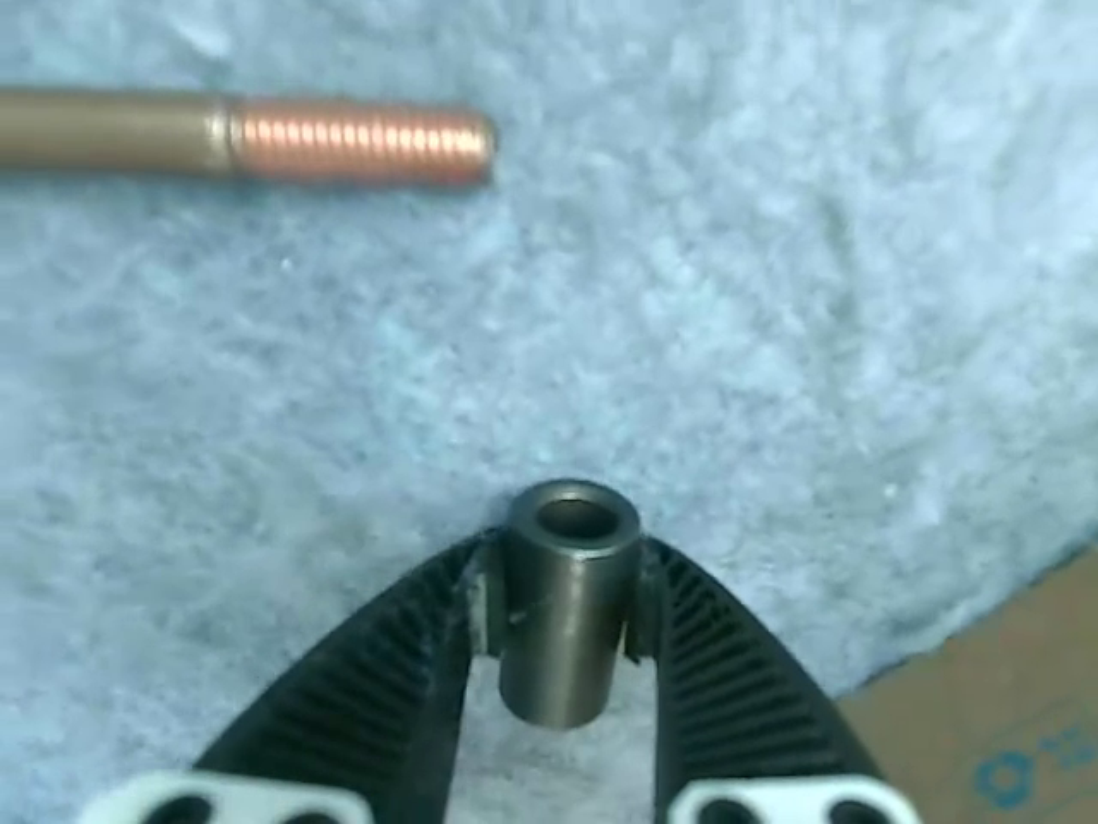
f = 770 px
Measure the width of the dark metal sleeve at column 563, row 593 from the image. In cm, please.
The real-world width of the dark metal sleeve at column 563, row 593 is close to 1.7 cm.

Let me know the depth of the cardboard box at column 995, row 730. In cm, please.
The estimated depth of the cardboard box at column 995, row 730 from the camera is 10.6 cm.

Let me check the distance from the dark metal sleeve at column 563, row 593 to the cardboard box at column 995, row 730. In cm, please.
The Euclidean distance from the dark metal sleeve at column 563, row 593 to the cardboard box at column 995, row 730 measures 6.2 cm.

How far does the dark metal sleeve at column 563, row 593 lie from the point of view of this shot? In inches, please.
From the lens, the dark metal sleeve at column 563, row 593 is about 4.1 in away.

